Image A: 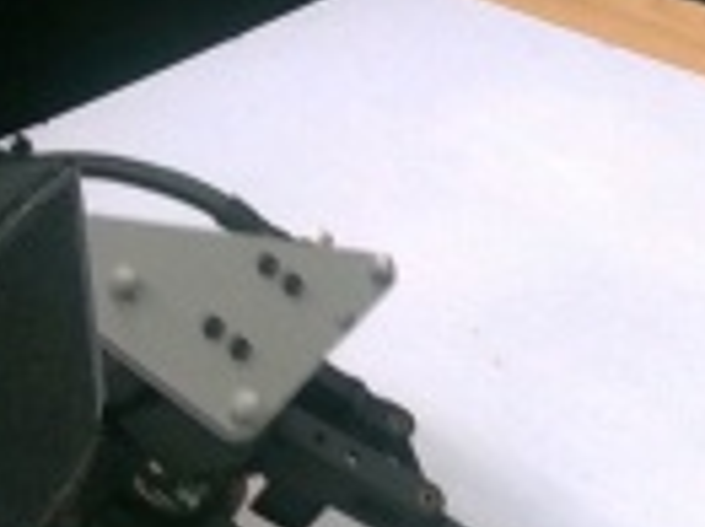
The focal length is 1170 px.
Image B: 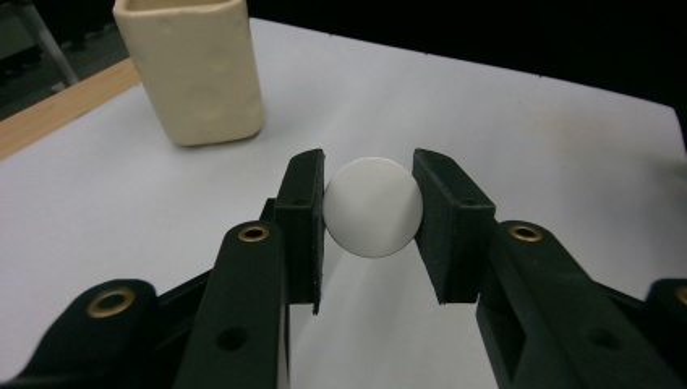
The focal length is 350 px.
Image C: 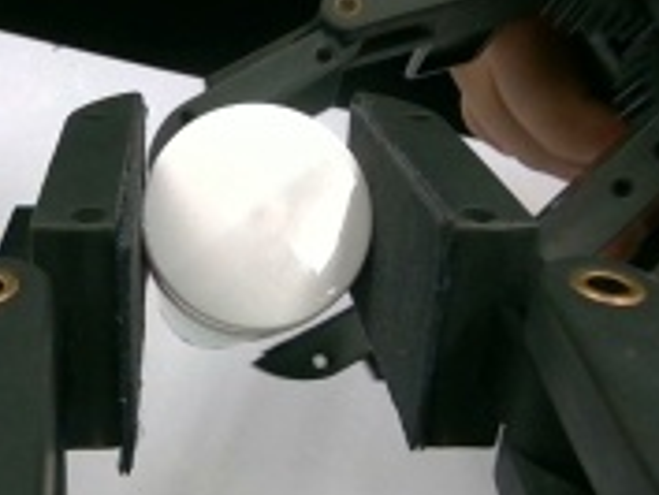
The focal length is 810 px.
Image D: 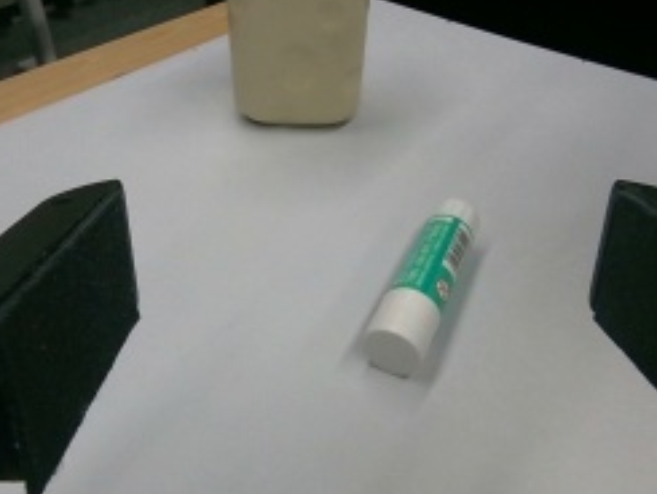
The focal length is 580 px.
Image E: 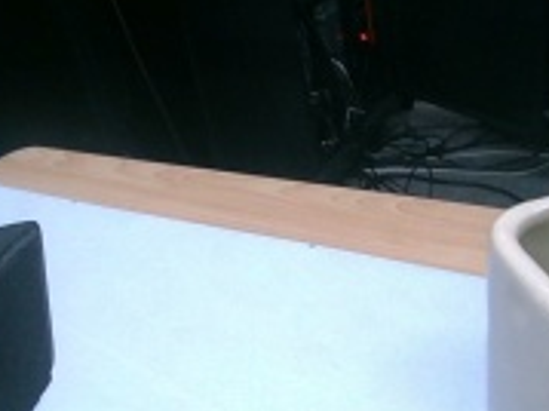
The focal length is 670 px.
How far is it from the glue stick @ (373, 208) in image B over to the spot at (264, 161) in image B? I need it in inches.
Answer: 8.2
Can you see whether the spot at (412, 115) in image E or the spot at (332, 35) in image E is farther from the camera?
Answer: spot at (412, 115) in image E
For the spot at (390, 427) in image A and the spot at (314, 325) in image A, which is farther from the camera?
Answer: spot at (390, 427) in image A
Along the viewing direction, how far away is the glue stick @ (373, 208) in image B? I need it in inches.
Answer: 3.5
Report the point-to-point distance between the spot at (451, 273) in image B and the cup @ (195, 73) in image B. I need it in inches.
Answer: 9.0
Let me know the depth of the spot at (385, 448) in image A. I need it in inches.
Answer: 12.8
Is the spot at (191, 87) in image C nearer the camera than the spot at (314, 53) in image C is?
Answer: No.
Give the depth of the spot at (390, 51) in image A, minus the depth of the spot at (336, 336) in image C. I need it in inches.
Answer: 20.2
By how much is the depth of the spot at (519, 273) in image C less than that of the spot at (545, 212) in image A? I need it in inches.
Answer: 16.7
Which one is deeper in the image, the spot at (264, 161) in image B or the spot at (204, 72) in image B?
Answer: spot at (264, 161) in image B
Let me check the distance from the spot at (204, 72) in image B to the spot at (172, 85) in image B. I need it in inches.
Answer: 1.0
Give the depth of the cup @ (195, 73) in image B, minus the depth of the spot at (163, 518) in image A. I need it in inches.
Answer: -1.9
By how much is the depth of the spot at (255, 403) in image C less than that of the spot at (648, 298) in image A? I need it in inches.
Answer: 5.4
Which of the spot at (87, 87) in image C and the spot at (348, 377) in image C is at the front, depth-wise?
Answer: spot at (348, 377) in image C
